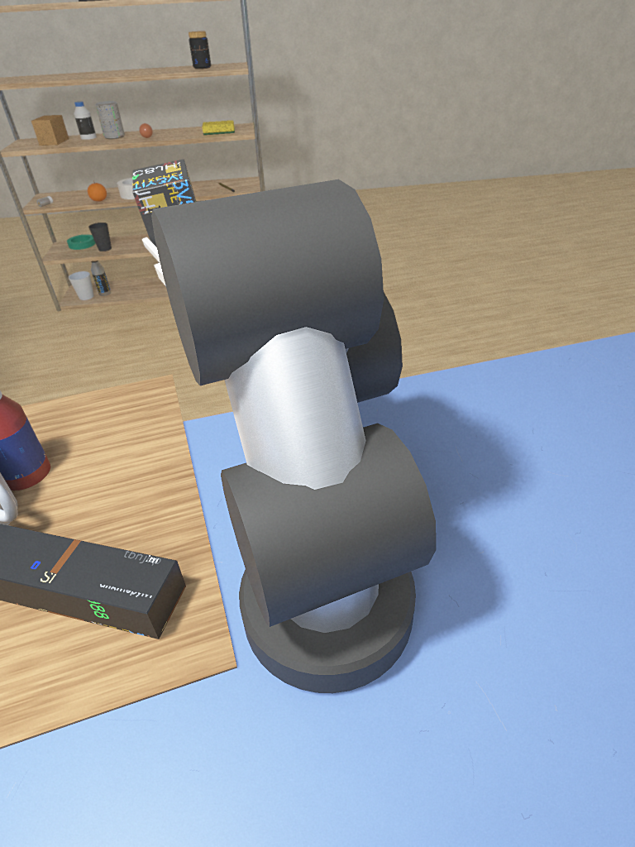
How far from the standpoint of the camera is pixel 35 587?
0.398 meters

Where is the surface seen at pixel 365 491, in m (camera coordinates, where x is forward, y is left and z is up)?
(0.307, -0.028, -0.040)

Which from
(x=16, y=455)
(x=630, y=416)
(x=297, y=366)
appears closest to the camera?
(x=297, y=366)

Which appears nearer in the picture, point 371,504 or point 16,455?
point 371,504

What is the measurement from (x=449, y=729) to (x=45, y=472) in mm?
441

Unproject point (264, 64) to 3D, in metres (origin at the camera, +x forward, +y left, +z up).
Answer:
(2.853, 0.289, 1.945)

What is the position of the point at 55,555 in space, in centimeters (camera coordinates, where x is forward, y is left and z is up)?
(41.9, 20.8, -10.5)

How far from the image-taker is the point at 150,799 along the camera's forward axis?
12.72 inches

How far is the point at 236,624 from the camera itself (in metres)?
0.410

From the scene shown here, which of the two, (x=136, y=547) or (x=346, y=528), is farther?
(x=136, y=547)

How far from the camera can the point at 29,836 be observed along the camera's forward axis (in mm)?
311

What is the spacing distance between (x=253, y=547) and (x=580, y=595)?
0.285 meters

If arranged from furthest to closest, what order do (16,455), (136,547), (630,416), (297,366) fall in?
(630,416), (16,455), (136,547), (297,366)

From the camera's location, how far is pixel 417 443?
22.13 inches

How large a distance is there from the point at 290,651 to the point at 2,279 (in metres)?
2.690

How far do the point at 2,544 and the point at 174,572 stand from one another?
0.485 feet

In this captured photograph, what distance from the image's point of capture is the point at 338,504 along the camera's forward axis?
302 mm

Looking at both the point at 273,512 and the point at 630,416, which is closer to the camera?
the point at 273,512

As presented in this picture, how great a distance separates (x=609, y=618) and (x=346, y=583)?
0.232 metres

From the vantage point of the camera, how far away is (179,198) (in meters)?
0.586

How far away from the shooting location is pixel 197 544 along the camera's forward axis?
0.468 m

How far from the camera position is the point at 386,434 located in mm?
335

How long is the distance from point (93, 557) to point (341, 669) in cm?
21.3
